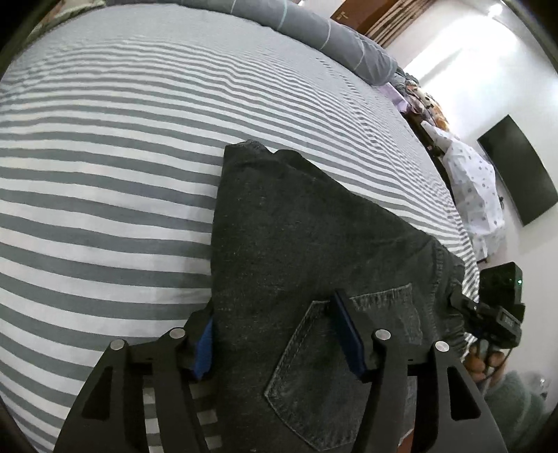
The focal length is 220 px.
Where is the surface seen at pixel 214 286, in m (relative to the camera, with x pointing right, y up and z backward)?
(-0.031, -0.024, -0.096)

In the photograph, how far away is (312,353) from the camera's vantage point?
10.0cm

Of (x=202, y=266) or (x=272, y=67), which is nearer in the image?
(x=202, y=266)

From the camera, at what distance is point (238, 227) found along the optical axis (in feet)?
0.356

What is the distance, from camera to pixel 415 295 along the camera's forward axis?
155mm

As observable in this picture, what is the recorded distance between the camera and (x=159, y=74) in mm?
145

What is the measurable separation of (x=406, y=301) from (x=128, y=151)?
9.09 inches

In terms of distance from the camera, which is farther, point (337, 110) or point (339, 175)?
point (337, 110)

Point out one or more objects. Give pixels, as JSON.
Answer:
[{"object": "black screen", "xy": [515, 174]}, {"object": "grey bolster", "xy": [314, 35]}]

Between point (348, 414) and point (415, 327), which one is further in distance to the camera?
point (415, 327)

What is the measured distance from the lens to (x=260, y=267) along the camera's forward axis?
0.105 m

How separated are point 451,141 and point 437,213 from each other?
1.578 meters

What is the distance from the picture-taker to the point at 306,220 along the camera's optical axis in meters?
0.130

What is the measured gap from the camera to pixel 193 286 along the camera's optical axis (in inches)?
3.80

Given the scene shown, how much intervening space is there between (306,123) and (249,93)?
75mm

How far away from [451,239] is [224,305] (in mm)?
522

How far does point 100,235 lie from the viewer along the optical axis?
0.261 feet

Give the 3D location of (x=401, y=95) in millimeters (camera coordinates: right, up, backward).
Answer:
(1260, 1460, -1615)
